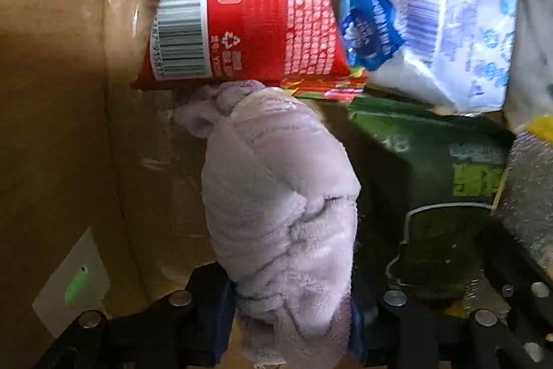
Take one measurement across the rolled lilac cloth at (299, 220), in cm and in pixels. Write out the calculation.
Real size ≈ 4.6 cm
Edges: (211, 246), (356, 204)
Size in the image = √((356 - 211)² + (246 - 204)²) = 151 px
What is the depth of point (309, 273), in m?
0.081
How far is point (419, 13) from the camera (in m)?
0.098
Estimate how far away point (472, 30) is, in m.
0.095
